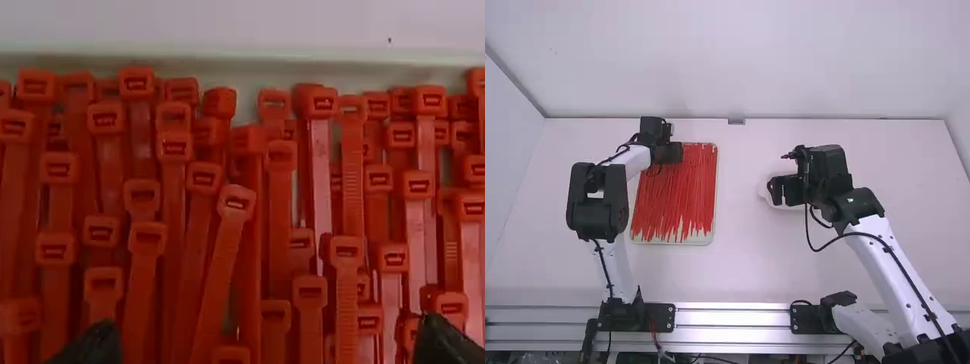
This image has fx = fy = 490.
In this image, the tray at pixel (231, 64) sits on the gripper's left.
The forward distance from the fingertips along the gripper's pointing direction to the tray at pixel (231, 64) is 6.8 cm.
